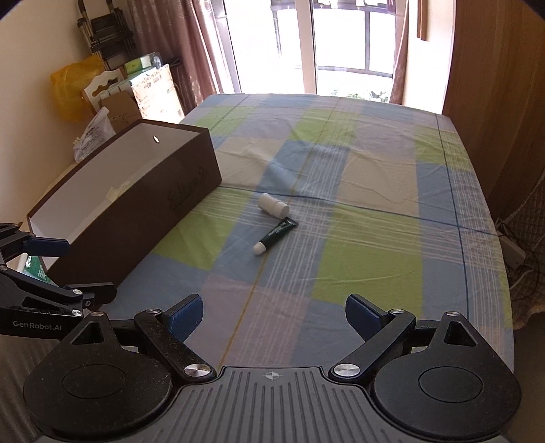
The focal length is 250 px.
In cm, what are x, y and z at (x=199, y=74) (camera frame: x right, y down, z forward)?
(-49.5, -109.4, 142.6)

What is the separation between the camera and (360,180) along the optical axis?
0.44 m

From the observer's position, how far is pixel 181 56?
1329mm

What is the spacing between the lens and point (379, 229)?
0.37 m

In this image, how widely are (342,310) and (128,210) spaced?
0.32m

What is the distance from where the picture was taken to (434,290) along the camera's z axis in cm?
29.0

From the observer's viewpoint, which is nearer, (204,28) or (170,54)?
(204,28)

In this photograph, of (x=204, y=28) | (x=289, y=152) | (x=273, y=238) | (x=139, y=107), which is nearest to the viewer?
(x=273, y=238)

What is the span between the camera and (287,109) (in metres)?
0.65

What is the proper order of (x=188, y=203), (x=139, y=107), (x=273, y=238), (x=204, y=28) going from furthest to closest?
(x=204, y=28) → (x=139, y=107) → (x=188, y=203) → (x=273, y=238)

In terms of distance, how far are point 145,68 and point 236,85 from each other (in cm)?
79.8

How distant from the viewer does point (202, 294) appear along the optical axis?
0.33 metres

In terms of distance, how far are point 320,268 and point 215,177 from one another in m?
0.26

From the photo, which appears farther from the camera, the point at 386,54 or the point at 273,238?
the point at 386,54

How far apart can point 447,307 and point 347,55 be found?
6.130 feet

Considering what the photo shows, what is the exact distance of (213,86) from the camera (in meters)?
1.50

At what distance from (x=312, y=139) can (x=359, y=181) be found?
0.17m

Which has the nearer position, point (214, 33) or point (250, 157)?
point (250, 157)

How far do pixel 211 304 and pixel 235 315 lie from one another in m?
0.04

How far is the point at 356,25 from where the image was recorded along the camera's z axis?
1.25m

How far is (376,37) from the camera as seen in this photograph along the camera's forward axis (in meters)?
1.27

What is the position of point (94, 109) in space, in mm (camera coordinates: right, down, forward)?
(-1031, -731, 1077)

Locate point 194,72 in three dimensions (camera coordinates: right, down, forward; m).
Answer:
(-0.520, -1.096, 1.402)
